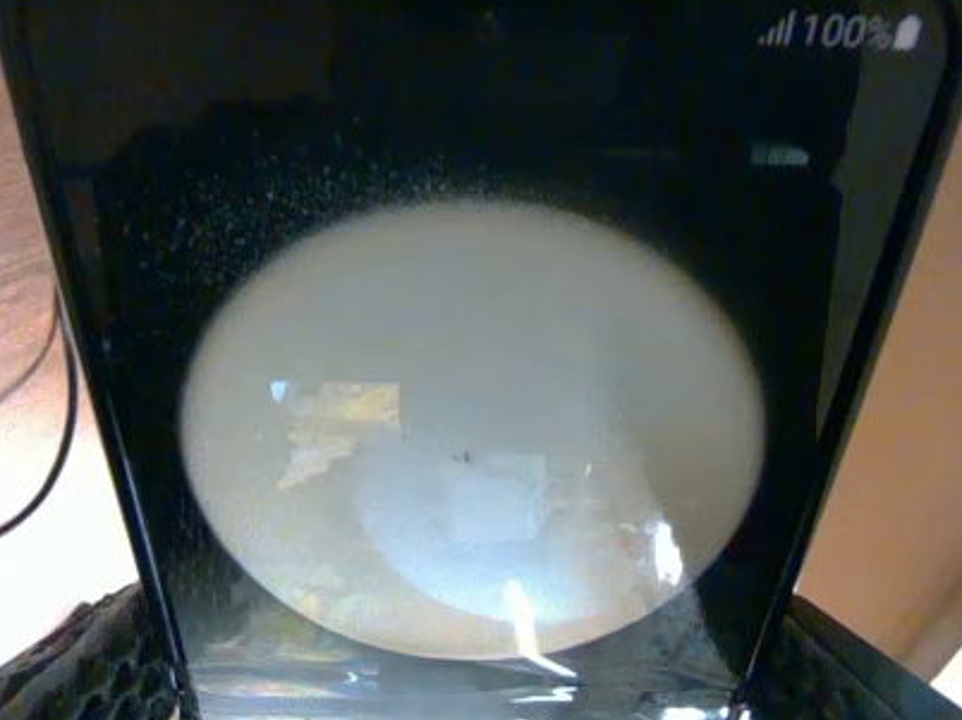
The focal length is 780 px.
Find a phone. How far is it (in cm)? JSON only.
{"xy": [484, 180], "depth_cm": 6.4}
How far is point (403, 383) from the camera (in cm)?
7.3
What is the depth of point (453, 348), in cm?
7.1
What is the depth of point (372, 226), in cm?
6.5
